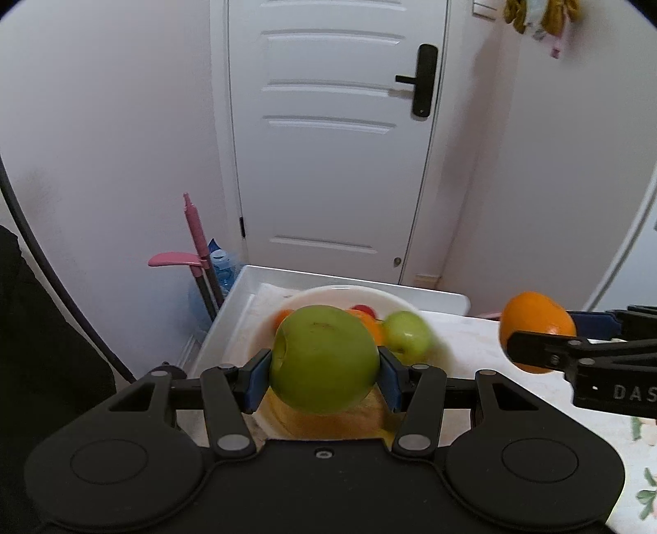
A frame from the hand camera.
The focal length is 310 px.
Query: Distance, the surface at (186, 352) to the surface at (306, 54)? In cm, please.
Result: Approximately 117.9 centimetres
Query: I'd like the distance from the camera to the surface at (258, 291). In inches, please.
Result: Approximately 14.1 inches
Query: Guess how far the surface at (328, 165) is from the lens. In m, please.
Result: Approximately 1.118 metres
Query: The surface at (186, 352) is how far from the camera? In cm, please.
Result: Approximately 108.2 centimetres
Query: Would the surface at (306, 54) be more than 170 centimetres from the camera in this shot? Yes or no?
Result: No
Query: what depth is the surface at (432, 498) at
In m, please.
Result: Approximately 0.044 metres
